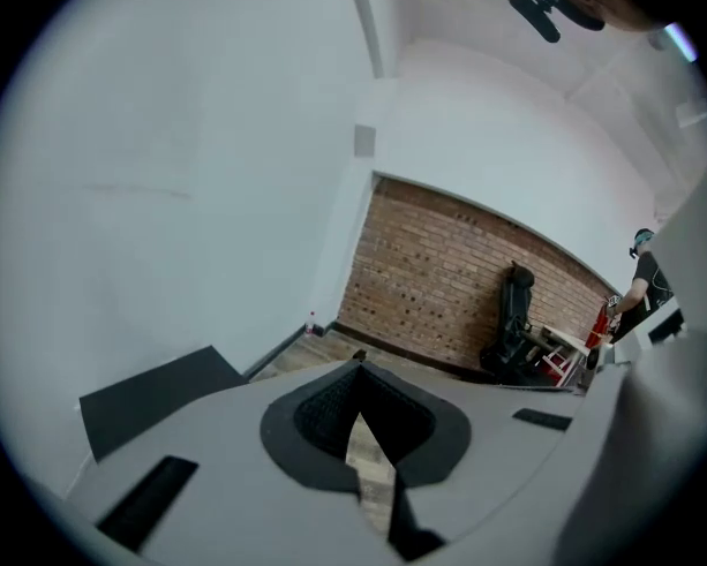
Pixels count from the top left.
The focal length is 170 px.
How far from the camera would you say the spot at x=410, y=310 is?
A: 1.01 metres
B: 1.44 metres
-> B
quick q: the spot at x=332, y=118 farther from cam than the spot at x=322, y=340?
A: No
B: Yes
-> A
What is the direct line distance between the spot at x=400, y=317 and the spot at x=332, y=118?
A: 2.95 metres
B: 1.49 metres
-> B
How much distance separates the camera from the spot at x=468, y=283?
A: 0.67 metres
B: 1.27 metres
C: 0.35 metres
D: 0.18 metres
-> B
